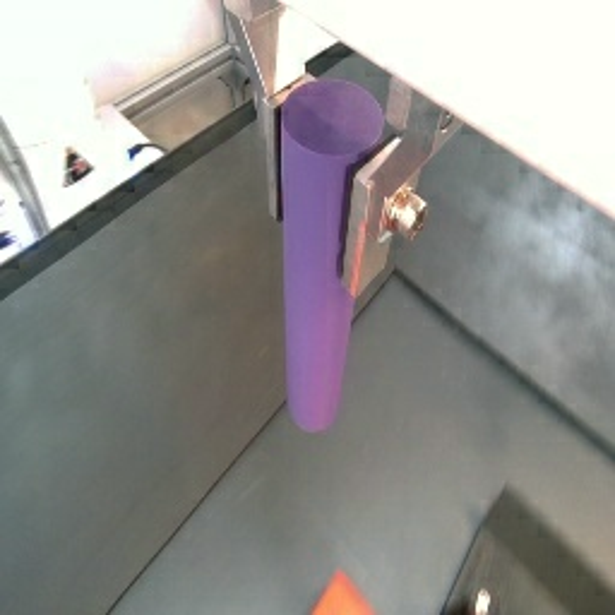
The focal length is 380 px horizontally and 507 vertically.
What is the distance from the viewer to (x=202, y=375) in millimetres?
362

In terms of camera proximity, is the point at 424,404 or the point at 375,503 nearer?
the point at 375,503

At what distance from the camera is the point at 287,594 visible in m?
0.332

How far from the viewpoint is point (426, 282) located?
19.04 inches

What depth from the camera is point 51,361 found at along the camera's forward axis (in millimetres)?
294

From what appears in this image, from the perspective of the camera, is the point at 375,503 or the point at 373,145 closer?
the point at 373,145

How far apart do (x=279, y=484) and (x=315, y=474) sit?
0.037m

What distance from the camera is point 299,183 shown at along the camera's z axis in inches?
5.34

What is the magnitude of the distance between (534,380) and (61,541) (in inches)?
18.91

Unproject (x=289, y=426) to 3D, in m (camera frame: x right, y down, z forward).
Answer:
(-0.012, 0.094, 0.407)

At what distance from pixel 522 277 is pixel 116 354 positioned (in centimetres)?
43.0

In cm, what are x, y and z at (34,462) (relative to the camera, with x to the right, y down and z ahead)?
(-20.6, 8.9, 28.9)

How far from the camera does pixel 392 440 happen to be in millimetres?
401

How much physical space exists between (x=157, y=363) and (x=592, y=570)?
394 millimetres

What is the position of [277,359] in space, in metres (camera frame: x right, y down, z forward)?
(-0.024, 0.039, 0.405)

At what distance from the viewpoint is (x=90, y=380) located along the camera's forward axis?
309 millimetres

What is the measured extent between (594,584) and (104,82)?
3.006ft

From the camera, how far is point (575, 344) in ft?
1.325

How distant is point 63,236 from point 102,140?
172 mm

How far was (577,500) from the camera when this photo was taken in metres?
0.372

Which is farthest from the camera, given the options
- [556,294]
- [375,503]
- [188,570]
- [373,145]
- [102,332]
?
[556,294]

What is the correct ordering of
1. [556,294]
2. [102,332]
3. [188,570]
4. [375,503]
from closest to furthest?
[102,332]
[188,570]
[375,503]
[556,294]
